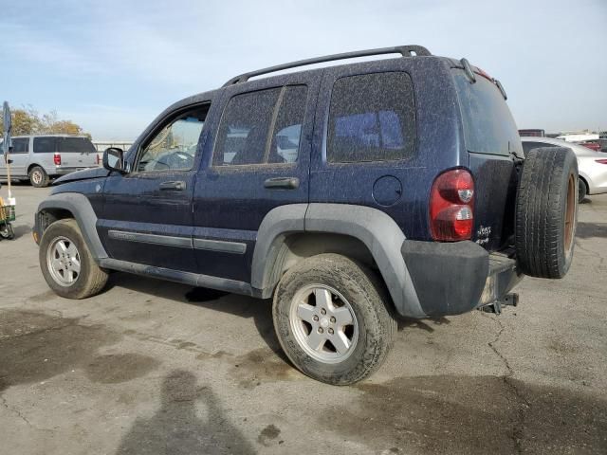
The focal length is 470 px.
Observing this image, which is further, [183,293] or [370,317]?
[183,293]

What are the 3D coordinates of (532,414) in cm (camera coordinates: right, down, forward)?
(128, 105, 261)

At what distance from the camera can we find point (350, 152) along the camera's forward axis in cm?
286

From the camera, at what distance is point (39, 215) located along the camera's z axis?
4.89m

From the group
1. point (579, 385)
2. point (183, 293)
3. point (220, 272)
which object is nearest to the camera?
point (579, 385)

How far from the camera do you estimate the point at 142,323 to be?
4.09 metres

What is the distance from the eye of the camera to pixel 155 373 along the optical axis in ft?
10.3

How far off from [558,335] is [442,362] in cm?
114

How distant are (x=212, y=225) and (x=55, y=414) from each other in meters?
1.54

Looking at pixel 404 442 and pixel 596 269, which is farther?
pixel 596 269

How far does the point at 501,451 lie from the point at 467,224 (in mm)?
1148

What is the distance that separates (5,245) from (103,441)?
21.4 ft

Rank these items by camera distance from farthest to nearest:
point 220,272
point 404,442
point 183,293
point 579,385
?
point 183,293 > point 220,272 > point 579,385 > point 404,442

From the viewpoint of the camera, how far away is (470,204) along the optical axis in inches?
100

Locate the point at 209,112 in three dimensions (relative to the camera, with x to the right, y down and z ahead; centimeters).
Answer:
(-74, -90, 365)

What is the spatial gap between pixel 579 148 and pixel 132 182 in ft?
32.5

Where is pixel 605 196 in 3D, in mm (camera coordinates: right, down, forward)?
(8562, -874, 13266)

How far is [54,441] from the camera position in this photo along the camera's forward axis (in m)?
2.43

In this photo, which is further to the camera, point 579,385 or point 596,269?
point 596,269

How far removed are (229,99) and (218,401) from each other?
2.16 m

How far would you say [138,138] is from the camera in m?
4.09

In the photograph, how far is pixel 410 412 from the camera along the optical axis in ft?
8.70

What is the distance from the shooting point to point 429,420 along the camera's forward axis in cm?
258
